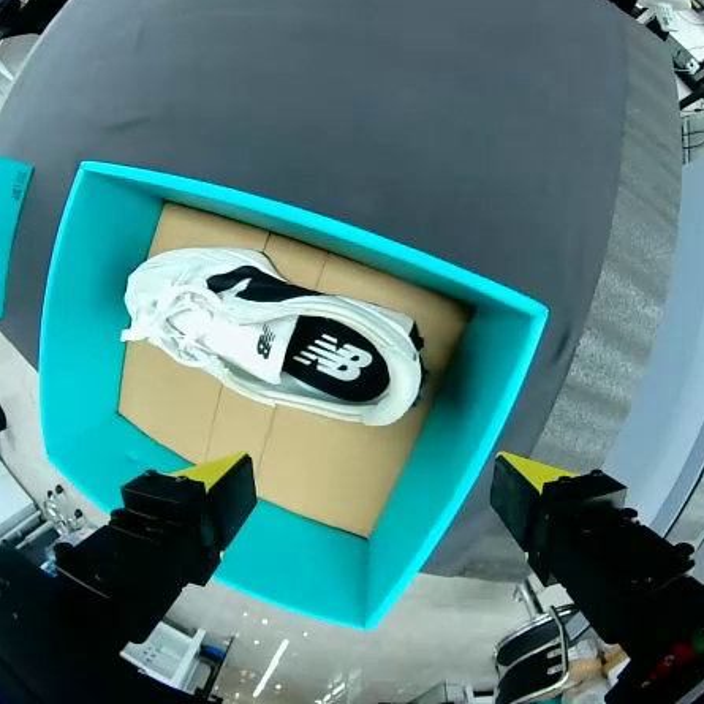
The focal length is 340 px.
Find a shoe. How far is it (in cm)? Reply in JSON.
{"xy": [276, 340], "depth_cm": 22.2}
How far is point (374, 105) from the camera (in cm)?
29.4
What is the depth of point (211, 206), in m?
0.23
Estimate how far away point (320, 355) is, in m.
0.27
